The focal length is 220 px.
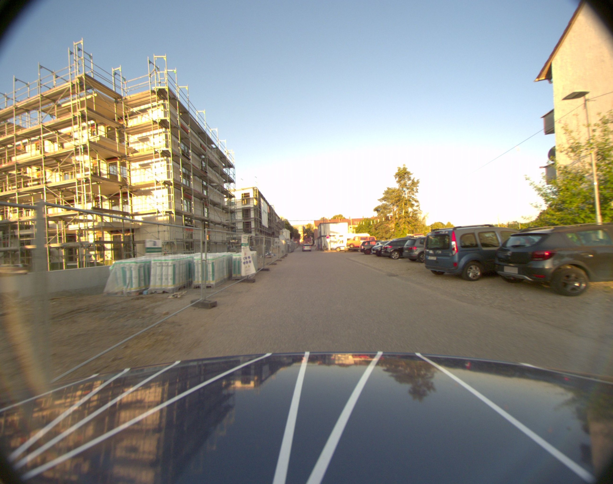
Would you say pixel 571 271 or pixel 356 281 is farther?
pixel 356 281

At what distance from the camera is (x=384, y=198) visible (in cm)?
6218

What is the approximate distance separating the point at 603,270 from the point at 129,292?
12.3 meters

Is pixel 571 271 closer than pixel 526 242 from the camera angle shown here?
Yes

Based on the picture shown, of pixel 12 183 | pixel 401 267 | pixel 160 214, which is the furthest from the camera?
pixel 12 183

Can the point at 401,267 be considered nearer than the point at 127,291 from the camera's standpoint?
No

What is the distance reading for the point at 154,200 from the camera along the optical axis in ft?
51.7

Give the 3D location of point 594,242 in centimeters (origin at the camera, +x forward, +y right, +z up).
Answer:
(505, 672, 5)

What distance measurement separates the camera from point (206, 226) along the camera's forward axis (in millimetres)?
21743

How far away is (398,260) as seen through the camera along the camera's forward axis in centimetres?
1586

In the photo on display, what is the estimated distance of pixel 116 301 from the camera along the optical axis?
22.3ft

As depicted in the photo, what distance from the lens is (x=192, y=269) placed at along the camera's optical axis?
849 cm

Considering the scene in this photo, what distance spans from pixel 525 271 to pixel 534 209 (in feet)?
21.5

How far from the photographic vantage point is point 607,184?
24.2ft

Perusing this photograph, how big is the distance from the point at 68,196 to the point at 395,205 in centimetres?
5595

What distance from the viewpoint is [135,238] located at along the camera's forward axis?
16.3 metres

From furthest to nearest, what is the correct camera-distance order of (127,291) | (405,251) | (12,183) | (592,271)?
(12,183) → (405,251) → (127,291) → (592,271)

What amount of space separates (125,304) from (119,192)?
478 inches

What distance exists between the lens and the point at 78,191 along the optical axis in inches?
609

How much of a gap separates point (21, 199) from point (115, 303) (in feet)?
65.2

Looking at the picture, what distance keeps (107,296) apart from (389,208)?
6537 cm

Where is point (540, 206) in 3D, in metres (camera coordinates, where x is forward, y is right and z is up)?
(9.34, 10.08, 1.62)

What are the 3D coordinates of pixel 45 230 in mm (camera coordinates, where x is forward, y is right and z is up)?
(15795, -19259, 1047)
